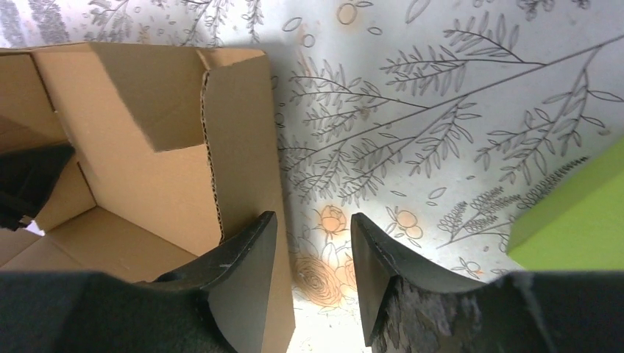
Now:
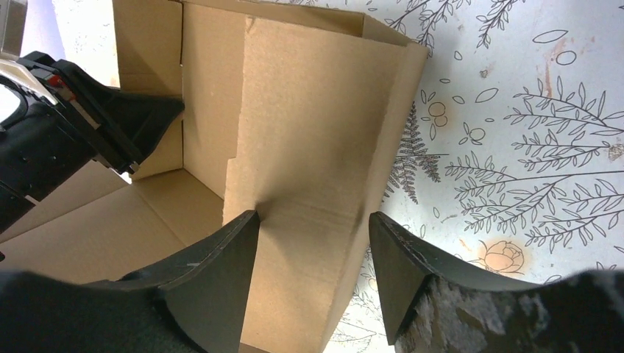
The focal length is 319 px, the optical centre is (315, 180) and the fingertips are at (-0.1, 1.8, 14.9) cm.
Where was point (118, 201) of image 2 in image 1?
[34, 255]
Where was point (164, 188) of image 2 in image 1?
[77, 231]
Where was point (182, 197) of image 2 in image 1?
[97, 234]
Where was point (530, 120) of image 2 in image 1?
[306, 98]
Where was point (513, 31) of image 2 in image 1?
[269, 25]
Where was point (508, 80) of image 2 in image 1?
[281, 67]
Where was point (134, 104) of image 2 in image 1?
[10, 162]
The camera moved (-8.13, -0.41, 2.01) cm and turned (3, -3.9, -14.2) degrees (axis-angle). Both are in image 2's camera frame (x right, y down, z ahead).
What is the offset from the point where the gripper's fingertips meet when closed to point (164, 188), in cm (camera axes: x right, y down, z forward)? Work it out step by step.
Same point in image 1: (77, 231)
Lens distortion: small
With the camera's turn undone = (77, 231) rotated by (-3, 3.9, 14.2) degrees = (101, 190)
Parallax in x = 101 − 164 = -63 px
Pixels from centre = 101 − 315 = -214 px
Depth = (focal length × move right − pixels from centre × move ahead) / parallax = (319 × (-8.13) − (-214) × 2.01) / (-63) = (-2593.47 − (-430.14)) / (-63) = -2163.33 / (-63) = 34.3 cm
Right of the camera = (x − centre x) × depth / focal length = (164 − 315) × 34.3 / 319 = -16.2 cm
Down from the camera = (y − centre y) × depth / focal length = (188 − 180) × 34.3 / 319 = 0.9 cm
Offset = (right, down, depth) − fingertips = (-16.2, 0.9, 34.3) − (-0.1, 1.8, 14.9) = (-16.1, -0.9, 19.4) cm
Is that point where the fingertips would close? no
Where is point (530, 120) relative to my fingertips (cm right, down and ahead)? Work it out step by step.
Same point in image 1: (306, 98)
Lens distortion: small
With the camera's turn undone = (306, 98) rotated by (-3, 3.9, 14.2) degrees = (346, 118)
Parallax in x = 346 − 530 = -184 px
Pixels from centre = 346 − 315 = 31 px
Depth = (focal length × move right − pixels from centre × move ahead) / parallax = (319 × (-8.13) − 31 × 2.01) / (-184) = (-2593.47 − 62.31) / (-184) = -2655.78 / (-184) = 14.4 cm
Right of the camera = (x − centre x) × depth / focal length = (530 − 315) × 14.4 / 319 = 9.7 cm
Down from the camera = (y − centre y) × depth / focal length = (120 − 180) × 14.4 / 319 = -2.7 cm
Offset = (right, down, depth) − fingertips = (9.7, -2.7, 14.4) − (-0.1, 1.8, 14.9) = (9.8, -4.5, -0.5) cm
Is that point where the fingertips would close? no
